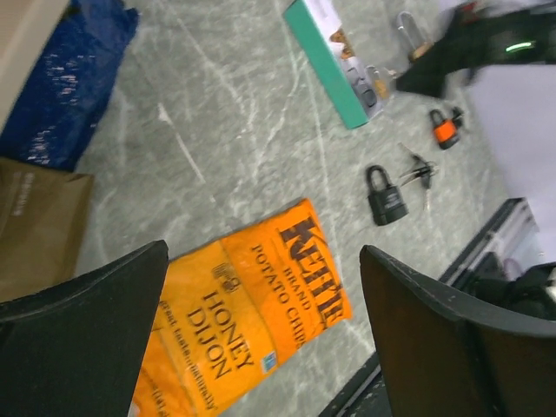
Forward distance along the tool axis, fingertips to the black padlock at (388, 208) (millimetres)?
That'd be 242mm.

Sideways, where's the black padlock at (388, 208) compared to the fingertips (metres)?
Maybe 0.167m to the right.

